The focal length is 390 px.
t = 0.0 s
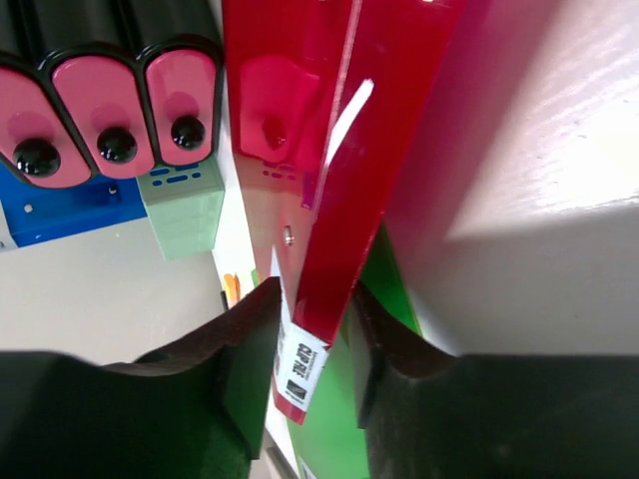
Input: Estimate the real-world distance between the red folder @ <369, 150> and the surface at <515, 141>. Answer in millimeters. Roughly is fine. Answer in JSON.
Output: {"answer_mm": 32}
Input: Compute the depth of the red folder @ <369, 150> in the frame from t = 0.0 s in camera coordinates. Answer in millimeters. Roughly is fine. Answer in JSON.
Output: {"answer_mm": 91}
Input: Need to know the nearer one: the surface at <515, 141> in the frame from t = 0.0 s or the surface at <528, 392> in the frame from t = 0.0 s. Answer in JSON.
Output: {"answer": "surface at <528, 392> in the frame from t = 0.0 s"}
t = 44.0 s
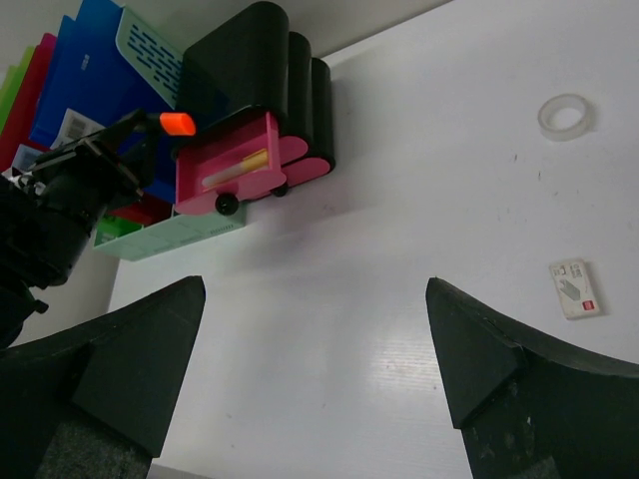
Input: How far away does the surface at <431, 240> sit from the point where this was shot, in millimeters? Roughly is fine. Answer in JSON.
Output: {"answer_mm": 488}
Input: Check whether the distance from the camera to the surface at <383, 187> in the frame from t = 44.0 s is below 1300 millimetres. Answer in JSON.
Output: {"answer": true}
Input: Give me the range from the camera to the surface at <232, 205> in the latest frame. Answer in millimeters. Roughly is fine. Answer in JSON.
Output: {"answer_mm": 496}
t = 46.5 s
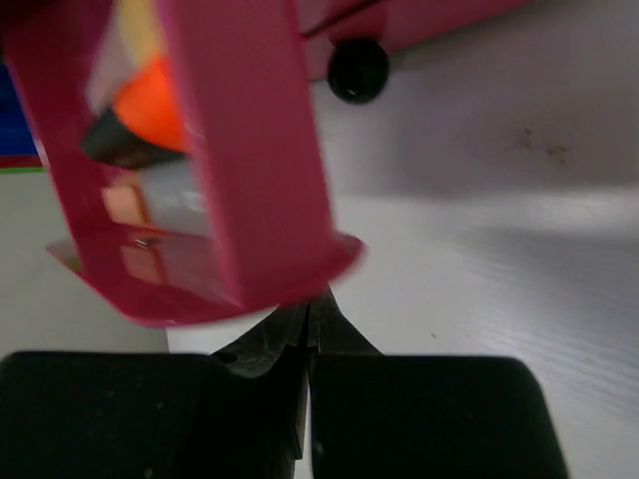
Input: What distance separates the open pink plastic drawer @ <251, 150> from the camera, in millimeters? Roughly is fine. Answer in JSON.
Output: {"answer_mm": 68}
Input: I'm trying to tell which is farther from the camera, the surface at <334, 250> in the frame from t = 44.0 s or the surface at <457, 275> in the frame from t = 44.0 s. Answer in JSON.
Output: {"answer": "surface at <334, 250> in the frame from t = 44.0 s"}
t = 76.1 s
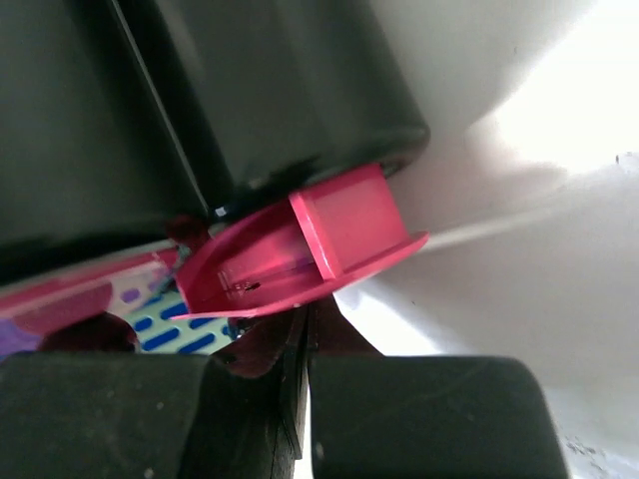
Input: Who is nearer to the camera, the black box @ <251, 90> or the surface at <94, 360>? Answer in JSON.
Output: {"answer": "surface at <94, 360>"}
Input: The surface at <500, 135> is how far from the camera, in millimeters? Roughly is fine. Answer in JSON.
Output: {"answer_mm": 89}
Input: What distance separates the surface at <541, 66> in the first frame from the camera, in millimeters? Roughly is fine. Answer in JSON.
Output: {"answer_mm": 75}
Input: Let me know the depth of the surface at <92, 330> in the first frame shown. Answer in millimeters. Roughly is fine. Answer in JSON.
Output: {"answer_mm": 763}
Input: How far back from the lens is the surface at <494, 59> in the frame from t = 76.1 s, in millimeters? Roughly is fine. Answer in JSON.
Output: {"answer_mm": 84}
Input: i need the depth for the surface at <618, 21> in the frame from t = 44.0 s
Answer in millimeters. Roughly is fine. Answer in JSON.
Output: {"answer_mm": 451}
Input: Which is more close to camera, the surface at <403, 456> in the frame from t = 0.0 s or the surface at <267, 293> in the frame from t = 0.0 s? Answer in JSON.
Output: {"answer": "surface at <403, 456> in the frame from t = 0.0 s"}
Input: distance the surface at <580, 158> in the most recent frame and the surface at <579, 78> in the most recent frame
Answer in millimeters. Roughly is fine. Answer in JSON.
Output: {"answer_mm": 15}
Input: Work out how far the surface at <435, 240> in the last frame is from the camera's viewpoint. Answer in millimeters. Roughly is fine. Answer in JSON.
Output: {"answer_mm": 116}
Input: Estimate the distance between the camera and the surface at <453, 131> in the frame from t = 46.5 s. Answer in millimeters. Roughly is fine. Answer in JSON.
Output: {"answer_mm": 191}
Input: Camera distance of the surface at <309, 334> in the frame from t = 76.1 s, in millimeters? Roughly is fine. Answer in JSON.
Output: {"answer_mm": 90}
